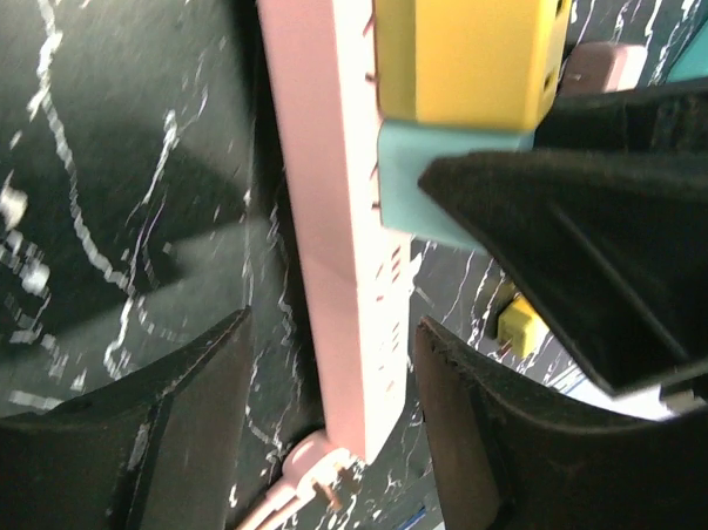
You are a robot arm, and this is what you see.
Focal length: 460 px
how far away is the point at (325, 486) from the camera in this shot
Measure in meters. The depth is 0.254 meters.
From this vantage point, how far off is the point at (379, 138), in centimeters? It's about 13.8 centimeters away.
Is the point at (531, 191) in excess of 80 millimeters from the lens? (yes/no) Yes.
